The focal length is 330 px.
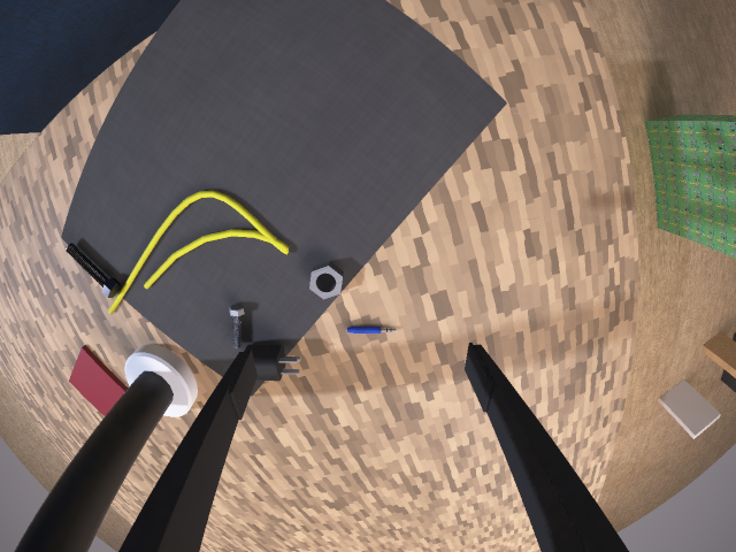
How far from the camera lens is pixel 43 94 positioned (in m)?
0.400

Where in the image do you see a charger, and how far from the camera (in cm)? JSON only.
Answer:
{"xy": [271, 361], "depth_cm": 27.0}

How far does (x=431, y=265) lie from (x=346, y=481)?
305 mm

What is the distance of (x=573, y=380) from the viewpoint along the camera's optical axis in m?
0.328

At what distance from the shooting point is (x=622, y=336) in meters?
0.310

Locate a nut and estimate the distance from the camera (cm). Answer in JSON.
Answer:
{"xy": [321, 288], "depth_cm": 27.3}

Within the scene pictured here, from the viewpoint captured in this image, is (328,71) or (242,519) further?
(242,519)

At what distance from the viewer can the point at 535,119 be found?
9.19 inches

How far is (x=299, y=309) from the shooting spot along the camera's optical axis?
288 mm

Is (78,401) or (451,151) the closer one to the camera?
(451,151)

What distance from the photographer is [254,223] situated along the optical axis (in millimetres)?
255

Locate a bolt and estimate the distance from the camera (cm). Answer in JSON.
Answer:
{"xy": [237, 323], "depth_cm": 28.1}

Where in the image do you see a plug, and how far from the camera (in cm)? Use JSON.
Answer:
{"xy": [369, 329], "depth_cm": 28.9}

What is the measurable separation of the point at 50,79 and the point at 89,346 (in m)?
0.608

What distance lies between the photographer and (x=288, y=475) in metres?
0.370

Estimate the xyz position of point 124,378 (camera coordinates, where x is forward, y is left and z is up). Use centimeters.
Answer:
(31.8, 30.1, -12.7)

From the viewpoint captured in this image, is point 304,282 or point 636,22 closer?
point 304,282

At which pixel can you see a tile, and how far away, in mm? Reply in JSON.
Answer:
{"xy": [96, 382], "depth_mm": 313}

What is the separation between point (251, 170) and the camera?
0.806 feet

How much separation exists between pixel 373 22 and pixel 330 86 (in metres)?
0.065

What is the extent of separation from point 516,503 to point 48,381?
78.3 centimetres

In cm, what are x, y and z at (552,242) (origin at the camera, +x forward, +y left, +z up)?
(27.0, -17.0, 3.1)
